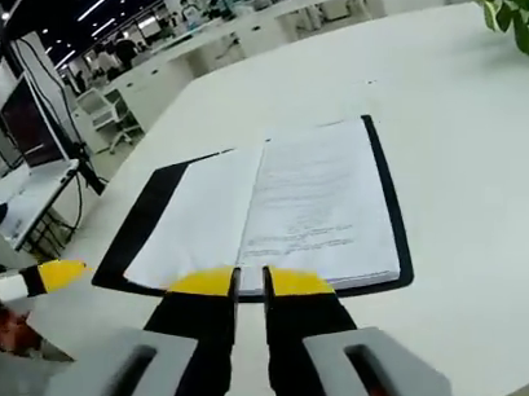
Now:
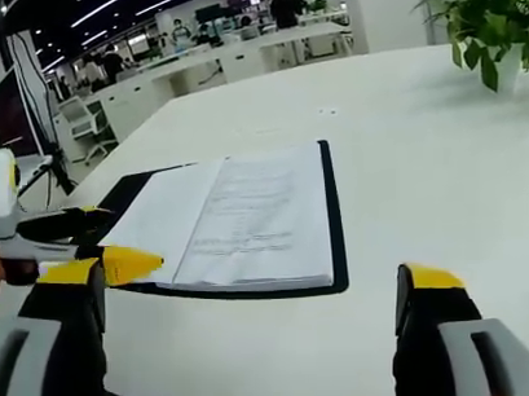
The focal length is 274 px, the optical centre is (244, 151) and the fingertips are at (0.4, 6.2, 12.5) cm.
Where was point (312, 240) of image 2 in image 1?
[374, 231]
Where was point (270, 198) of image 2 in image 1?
[323, 185]
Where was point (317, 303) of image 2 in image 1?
[386, 299]
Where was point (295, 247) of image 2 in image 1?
[357, 240]
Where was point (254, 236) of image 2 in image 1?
[311, 230]
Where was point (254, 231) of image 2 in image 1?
[310, 224]
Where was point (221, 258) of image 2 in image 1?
[279, 258]
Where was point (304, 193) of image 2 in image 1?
[358, 177]
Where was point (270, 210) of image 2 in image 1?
[325, 199]
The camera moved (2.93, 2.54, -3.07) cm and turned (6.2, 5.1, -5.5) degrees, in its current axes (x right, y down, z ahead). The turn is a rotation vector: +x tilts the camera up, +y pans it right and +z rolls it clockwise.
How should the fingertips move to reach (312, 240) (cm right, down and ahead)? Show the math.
Match in image 1: (374, 231)
Lens distortion: too large to triangulate
Estimated depth: about 28.9 cm
Right of the camera: about 7.6 cm
Down from the camera: about 10.0 cm
From the fingertips = (right, down, depth) - fingertips = (7.6, 10.0, 28.9) - (0.4, 6.2, 12.5) = (7.2, 3.8, 16.4) cm
Between the fingers? no
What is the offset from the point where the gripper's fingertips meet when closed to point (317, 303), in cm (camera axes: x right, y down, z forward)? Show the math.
Match in image 1: (386, 299)
Lens distortion: too large to triangulate
Estimated depth: about 23.1 cm
Right of the camera: about 7.1 cm
Down from the camera: about 14.9 cm
From the fingertips = (right, down, depth) - fingertips = (7.1, 14.9, 23.1) - (0.4, 6.2, 12.5) = (6.7, 8.7, 10.6) cm
Between the fingers? no
